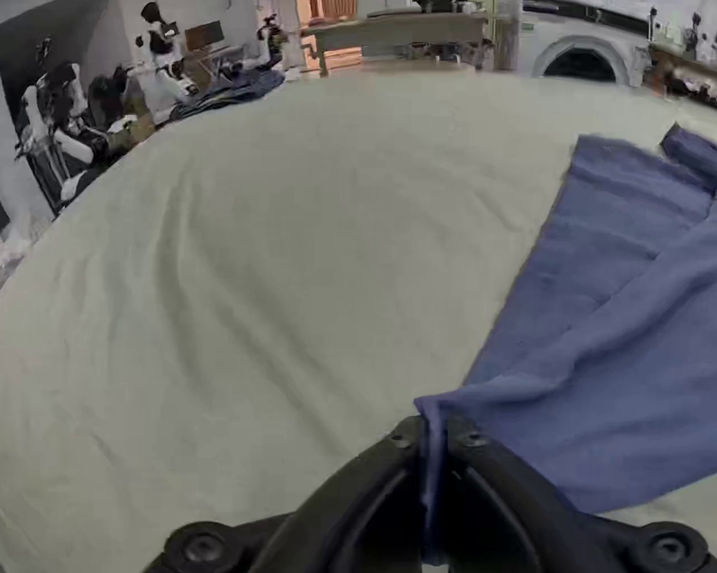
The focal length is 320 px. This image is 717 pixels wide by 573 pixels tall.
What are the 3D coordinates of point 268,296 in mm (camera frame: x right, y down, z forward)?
(-58, 7, 203)

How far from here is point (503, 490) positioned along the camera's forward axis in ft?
0.268

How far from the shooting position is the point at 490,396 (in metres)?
0.137

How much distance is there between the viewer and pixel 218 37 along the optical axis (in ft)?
12.486

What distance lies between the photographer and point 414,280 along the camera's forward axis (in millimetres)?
192

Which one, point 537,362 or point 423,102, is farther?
point 423,102

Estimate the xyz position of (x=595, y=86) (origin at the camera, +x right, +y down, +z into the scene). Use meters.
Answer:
(0.575, -0.523, 0.553)

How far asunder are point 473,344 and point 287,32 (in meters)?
1.474

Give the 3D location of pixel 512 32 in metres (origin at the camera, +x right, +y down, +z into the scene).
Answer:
(0.537, -1.003, 0.884)

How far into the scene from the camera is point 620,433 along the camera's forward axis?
0.368ft

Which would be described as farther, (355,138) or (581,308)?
(355,138)

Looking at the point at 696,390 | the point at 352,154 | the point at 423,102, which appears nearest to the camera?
the point at 696,390

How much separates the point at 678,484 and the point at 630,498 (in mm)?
31

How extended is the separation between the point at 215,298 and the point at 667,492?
292 millimetres

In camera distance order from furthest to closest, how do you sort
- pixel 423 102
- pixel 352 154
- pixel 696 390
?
pixel 423 102
pixel 352 154
pixel 696 390

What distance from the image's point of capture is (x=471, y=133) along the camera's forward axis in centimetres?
34.2

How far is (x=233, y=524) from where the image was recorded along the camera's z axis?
0.115 metres

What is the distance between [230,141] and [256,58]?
11.033 ft

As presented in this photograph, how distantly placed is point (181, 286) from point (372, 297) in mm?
149

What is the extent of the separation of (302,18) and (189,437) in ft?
21.839

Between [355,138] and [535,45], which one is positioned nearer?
[355,138]

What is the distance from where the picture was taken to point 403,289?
188 millimetres

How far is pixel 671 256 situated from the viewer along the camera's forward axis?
0.148 m
